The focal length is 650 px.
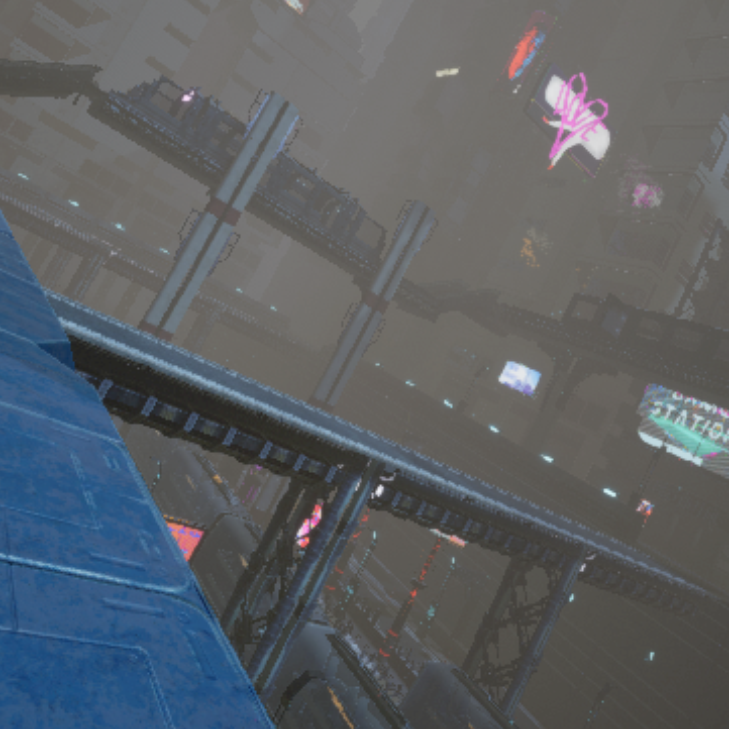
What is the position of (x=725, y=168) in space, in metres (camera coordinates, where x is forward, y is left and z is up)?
(68.45, -39.65, 21.70)

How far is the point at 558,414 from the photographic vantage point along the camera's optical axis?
55127 millimetres

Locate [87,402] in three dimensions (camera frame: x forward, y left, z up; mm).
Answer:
(3311, 1391, -170)

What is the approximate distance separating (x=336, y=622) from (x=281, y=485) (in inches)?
527

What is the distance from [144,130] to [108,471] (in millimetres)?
40517

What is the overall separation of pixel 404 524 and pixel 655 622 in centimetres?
2179

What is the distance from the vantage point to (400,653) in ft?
130

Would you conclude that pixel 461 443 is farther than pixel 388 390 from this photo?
No

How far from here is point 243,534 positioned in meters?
33.7

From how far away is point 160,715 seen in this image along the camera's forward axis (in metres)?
1.49

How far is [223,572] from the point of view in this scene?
3377 cm

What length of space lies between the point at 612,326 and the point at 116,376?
39.2m

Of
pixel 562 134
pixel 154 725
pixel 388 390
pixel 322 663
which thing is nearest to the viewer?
pixel 154 725

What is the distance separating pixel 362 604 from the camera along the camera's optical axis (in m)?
46.2

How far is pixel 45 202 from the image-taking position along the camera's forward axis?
71.5 meters

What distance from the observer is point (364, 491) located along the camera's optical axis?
23059 mm

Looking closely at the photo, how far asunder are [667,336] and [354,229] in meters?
23.7

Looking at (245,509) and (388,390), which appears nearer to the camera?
(245,509)

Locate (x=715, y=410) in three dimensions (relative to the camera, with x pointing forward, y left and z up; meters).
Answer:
(51.74, -27.53, -3.27)

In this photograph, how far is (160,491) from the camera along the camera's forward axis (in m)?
39.8

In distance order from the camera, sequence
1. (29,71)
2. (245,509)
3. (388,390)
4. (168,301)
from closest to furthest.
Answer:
(29,71)
(168,301)
(245,509)
(388,390)

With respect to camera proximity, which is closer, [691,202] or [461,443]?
[461,443]

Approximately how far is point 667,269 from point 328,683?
5826 cm
